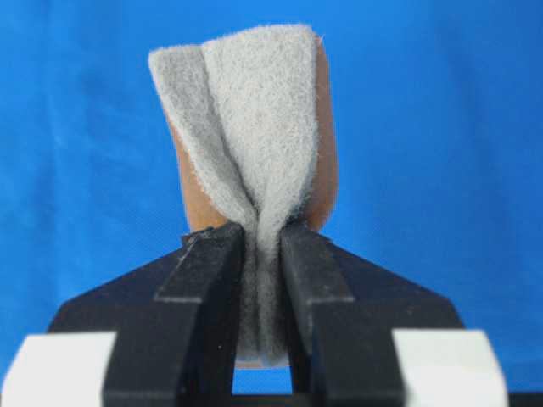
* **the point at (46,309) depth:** 26.4 centimeters.
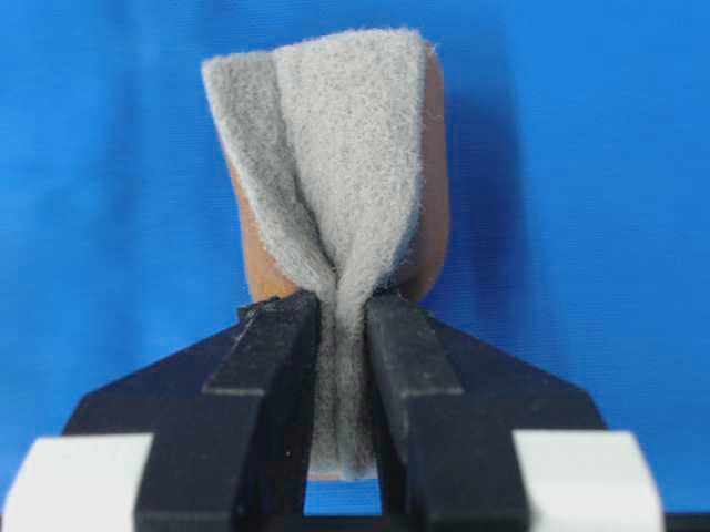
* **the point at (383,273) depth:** 14.8 centimeters.
